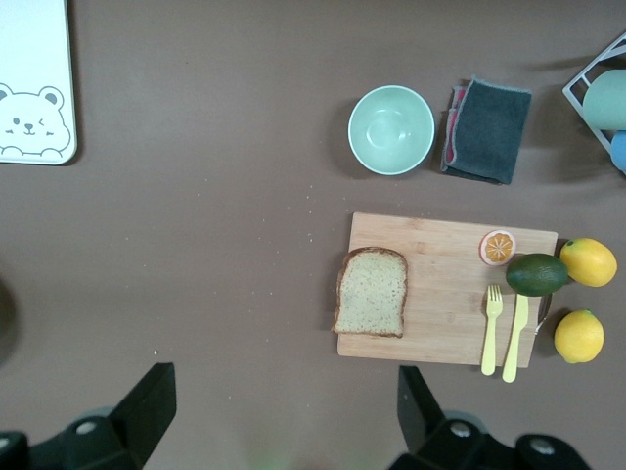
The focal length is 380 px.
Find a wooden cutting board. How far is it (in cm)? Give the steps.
Pixel: (448, 276)
Endpoints: (440, 361), (454, 222)
Apparent size = √((454 - 440)² + (361 - 222)²) = 140 px
Real size ≈ 23.8 cm
Distance = focal length · real size / apparent size = 380 · 23.8 / 140 = 64.6 cm
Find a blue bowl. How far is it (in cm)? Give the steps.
Pixel: (392, 122)
Endpoints: (391, 85), (391, 174)
Apparent size = 174 - 85 = 89 px
Real size ≈ 12.2 cm
Distance = focal length · real size / apparent size = 380 · 12.2 / 89 = 52.1 cm
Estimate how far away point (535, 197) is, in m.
0.601
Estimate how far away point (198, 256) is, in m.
0.604
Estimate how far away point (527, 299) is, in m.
0.617
